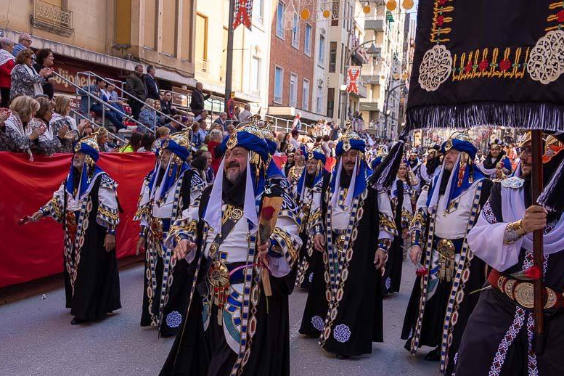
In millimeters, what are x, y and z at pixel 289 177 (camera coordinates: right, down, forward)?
(162, -220, 13206)

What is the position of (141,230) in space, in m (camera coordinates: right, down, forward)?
(-1.68, 0.51, 7.12)

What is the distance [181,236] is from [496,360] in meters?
2.12

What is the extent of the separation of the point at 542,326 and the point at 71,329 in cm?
489

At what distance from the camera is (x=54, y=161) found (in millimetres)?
8412

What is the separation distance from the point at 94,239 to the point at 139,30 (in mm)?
13123

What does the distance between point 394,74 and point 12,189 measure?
53401mm

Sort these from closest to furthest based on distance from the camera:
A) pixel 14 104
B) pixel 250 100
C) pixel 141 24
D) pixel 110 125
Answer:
pixel 14 104 → pixel 110 125 → pixel 141 24 → pixel 250 100

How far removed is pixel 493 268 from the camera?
3322mm

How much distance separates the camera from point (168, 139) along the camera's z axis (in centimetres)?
680

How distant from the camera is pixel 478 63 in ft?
10.2

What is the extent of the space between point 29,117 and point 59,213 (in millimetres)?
2012

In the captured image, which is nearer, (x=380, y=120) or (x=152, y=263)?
(x=152, y=263)

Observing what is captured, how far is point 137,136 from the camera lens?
10686mm

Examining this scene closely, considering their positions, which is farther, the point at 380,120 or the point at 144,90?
the point at 380,120

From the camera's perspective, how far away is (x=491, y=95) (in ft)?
9.98

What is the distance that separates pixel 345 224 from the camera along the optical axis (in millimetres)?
6317

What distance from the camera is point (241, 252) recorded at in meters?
4.00

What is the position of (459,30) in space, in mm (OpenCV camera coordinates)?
(888, -785, 3176)

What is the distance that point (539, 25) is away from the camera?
9.74 feet

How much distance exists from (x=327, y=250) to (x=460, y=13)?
3.64m

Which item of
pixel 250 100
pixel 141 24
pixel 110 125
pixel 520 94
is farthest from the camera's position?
pixel 250 100
